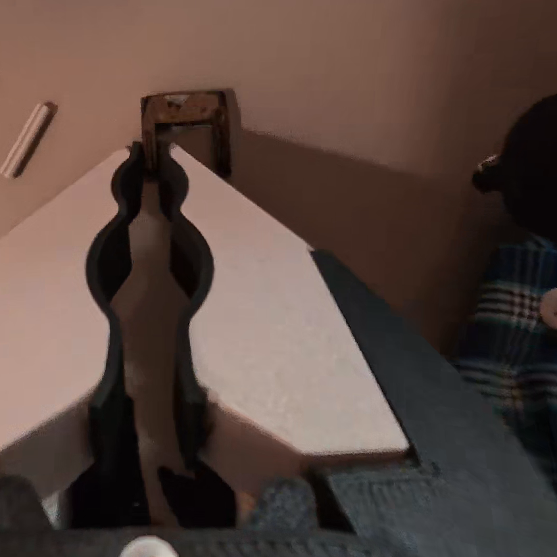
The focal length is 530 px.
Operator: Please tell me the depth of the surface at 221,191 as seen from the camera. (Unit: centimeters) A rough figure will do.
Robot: roughly 11 centimeters
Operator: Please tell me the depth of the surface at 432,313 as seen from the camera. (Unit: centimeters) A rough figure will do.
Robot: roughly 17 centimeters
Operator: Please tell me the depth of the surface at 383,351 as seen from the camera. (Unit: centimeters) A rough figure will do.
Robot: roughly 8 centimeters
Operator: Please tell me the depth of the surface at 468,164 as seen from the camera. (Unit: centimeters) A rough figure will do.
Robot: roughly 16 centimeters
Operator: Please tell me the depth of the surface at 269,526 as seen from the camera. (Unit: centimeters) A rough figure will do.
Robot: roughly 6 centimeters
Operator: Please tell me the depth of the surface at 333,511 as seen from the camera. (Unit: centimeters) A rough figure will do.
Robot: roughly 7 centimeters
